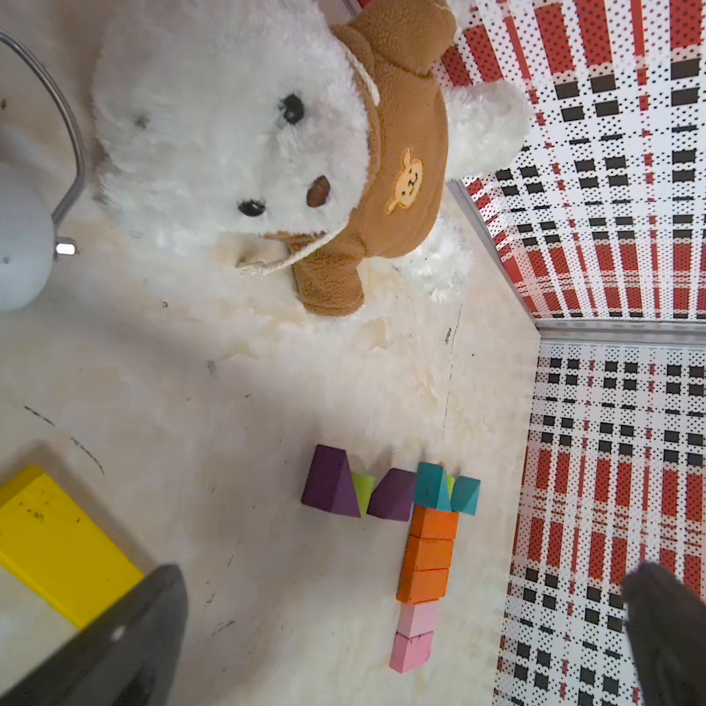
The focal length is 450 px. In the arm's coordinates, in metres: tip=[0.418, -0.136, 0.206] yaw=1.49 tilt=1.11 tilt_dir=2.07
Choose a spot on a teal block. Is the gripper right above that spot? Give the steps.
Teal block: pixel (430, 476)
Where the gripper would land: (34, 478)
Error right in the image ≈ 0.340 m
Error up in the image ≈ -0.072 m
Image right, in the arm's axes = (cos(yaw), sin(yaw)) = (cos(1.49), sin(1.49)) = (0.081, 0.997)
Image up, in the arm's axes = (-sin(yaw), cos(yaw)) = (-0.997, 0.081)
Move = error right × image right + error up × image up = 0.340 × (0.081, 0.997) + (-0.072) × (-0.997, 0.081) = (0.099, 0.333) m
New position = tip + move = (0.418, -0.136) + (0.099, 0.333) = (0.517, 0.197) m
Distance to move = √(0.099² + 0.333²) = 0.347 m
Lined up (within 0.02 m)? 0.347 ≥ 0.02, so no
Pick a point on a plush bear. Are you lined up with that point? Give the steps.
Plush bear: pixel (283, 127)
Where the gripper would land: (34, 478)
Error right in the image ≈ 0.054 m
Error up in the image ≈ 0.138 m
Image right, in the arm's axes = (cos(yaw), sin(yaw)) = (cos(1.49), sin(1.49)) = (0.081, 0.997)
Image up, in the arm's axes = (-sin(yaw), cos(yaw)) = (-0.997, 0.081)
Move = error right × image right + error up × image up = 0.054 × (0.081, 0.997) + 0.138 × (-0.997, 0.081) = (-0.133, 0.065) m
New position = tip + move = (0.418, -0.136) + (-0.133, 0.065) = (0.285, -0.071) m
Distance to move = √((-0.133)² + 0.065²) = 0.148 m
Lined up (within 0.02 m)? 0.148 ≥ 0.02, so no
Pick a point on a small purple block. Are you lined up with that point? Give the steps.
Small purple block: pixel (395, 493)
Where the gripper would land: (34, 478)
Error right in the image ≈ 0.271 m
Error up in the image ≈ -0.070 m
Image right, in the arm's axes = (cos(yaw), sin(yaw)) = (cos(1.49), sin(1.49)) = (0.081, 0.997)
Image up, in the arm's axes = (-sin(yaw), cos(yaw)) = (-0.997, 0.081)
Move = error right × image right + error up × image up = 0.271 × (0.081, 0.997) + (-0.070) × (-0.997, 0.081) = (0.092, 0.265) m
New position = tip + move = (0.418, -0.136) + (0.092, 0.265) = (0.510, 0.129) m
Distance to move = √(0.092² + 0.265²) = 0.281 m
Lined up (within 0.02 m)? 0.281 ≥ 0.02, so no
